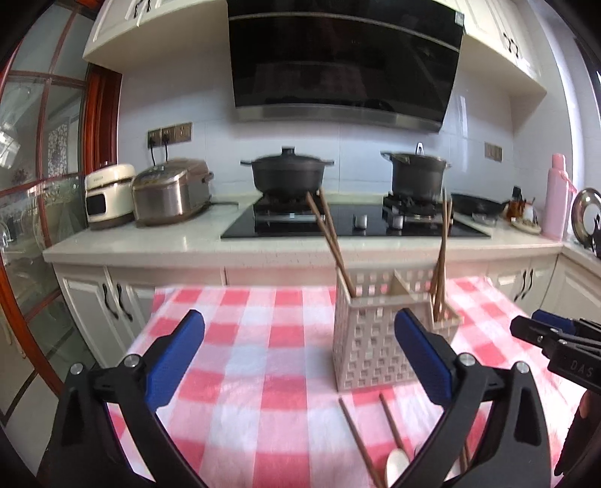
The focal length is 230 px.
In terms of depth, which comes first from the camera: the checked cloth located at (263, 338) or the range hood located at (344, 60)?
checked cloth

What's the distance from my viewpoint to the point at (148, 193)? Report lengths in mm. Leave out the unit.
609

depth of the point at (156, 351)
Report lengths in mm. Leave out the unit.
71

